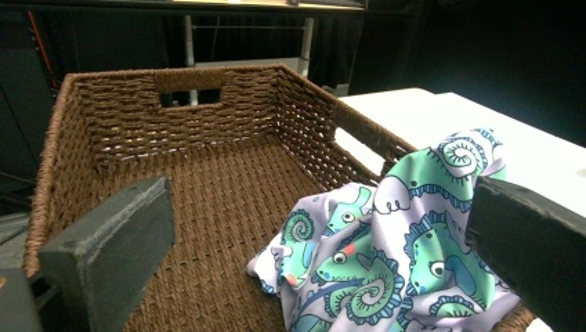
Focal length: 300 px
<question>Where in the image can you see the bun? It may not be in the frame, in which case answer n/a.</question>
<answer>n/a</answer>
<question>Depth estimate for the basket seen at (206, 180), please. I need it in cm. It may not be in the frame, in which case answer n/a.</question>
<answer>37.4</answer>
